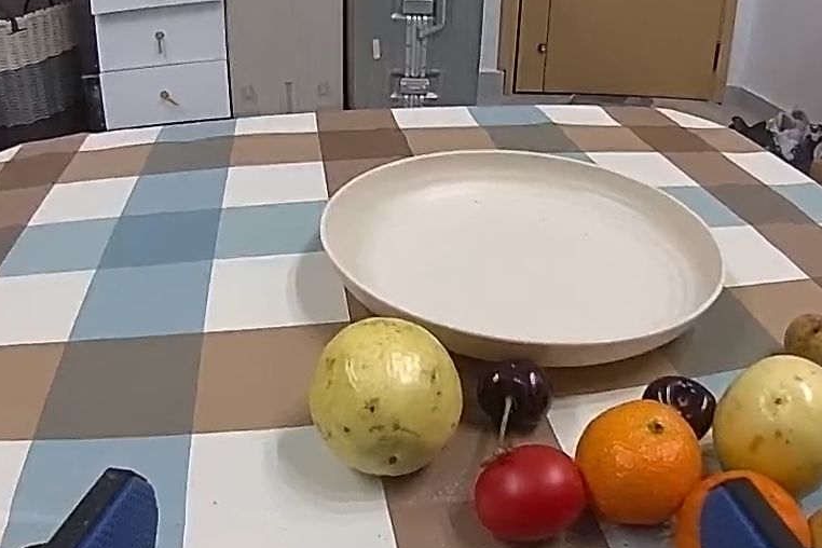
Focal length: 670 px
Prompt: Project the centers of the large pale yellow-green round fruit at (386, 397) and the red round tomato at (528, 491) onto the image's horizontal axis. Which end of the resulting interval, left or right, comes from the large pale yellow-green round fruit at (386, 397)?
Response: Left

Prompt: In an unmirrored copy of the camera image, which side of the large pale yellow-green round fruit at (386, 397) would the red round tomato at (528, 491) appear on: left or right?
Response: Right

